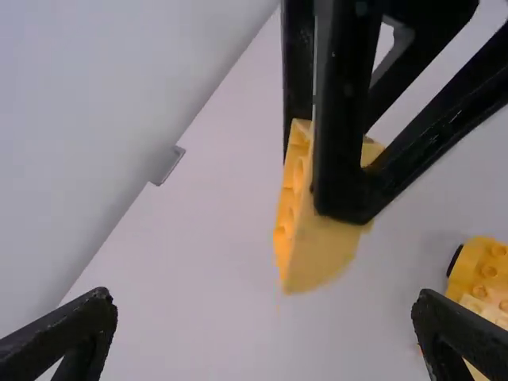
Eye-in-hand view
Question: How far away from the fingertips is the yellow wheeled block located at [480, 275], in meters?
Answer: around 0.189 m

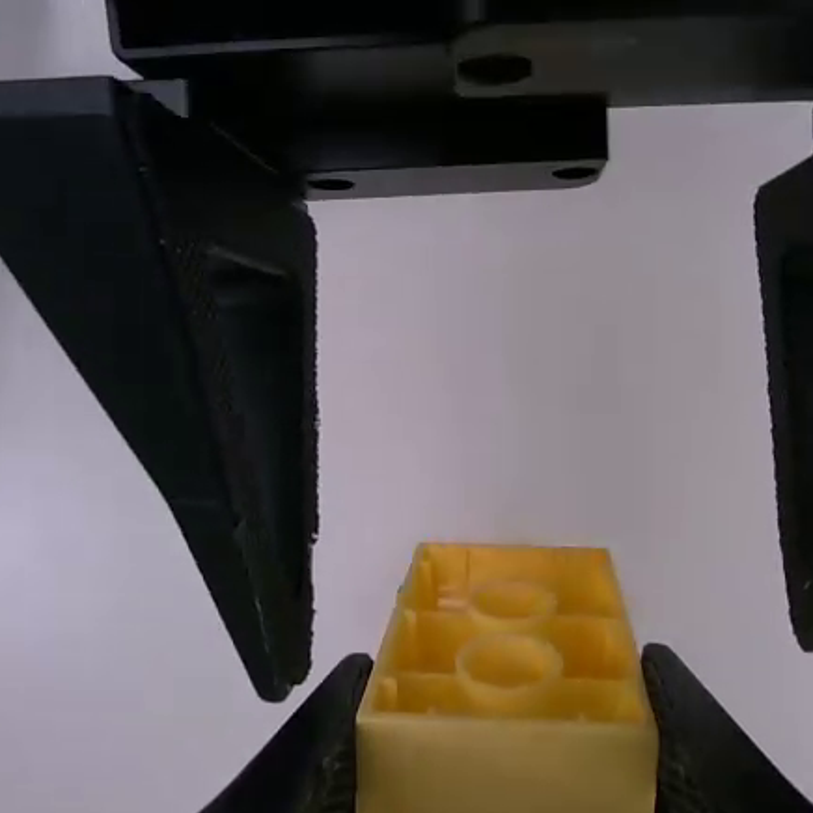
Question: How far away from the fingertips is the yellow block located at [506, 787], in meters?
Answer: around 0.020 m

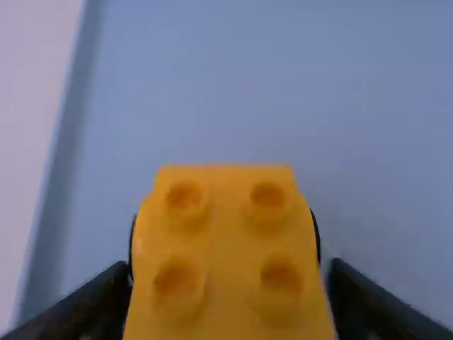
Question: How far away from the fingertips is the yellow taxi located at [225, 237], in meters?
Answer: around 0.028 m

